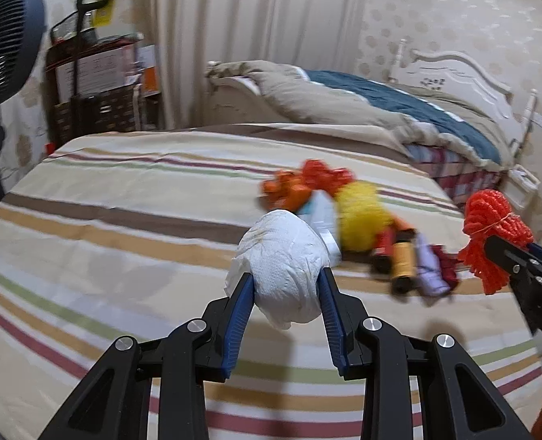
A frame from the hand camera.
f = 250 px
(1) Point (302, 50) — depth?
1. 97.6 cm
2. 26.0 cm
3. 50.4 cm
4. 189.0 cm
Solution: 4
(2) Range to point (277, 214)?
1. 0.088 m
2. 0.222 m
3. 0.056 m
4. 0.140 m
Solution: 4
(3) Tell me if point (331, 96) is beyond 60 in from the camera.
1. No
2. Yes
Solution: 1
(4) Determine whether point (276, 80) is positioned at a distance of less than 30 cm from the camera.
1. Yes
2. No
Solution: 2
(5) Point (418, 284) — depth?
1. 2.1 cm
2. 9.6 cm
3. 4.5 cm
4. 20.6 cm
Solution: 4
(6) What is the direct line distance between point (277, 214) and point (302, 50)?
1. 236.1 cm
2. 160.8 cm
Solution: 1
